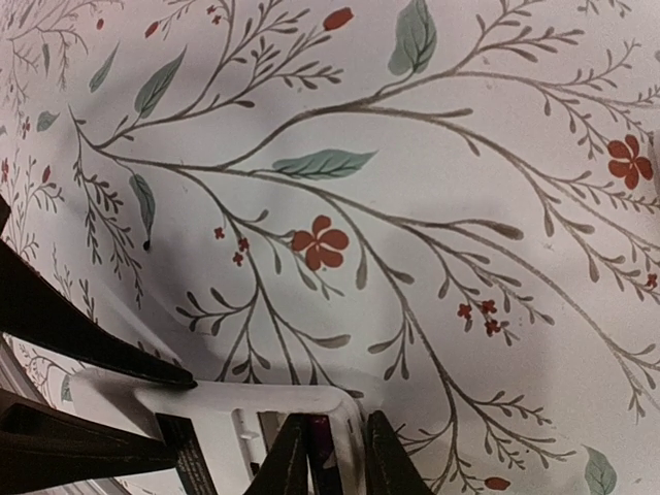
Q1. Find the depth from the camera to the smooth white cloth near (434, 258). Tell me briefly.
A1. That's 9 centimeters.

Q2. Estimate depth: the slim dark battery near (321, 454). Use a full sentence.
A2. The camera is 8 centimeters from the slim dark battery near (321, 454).

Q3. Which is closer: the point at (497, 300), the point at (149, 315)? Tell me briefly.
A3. Should be the point at (497, 300).

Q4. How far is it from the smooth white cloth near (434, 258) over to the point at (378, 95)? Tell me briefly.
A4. Around 5 centimeters, point to point.

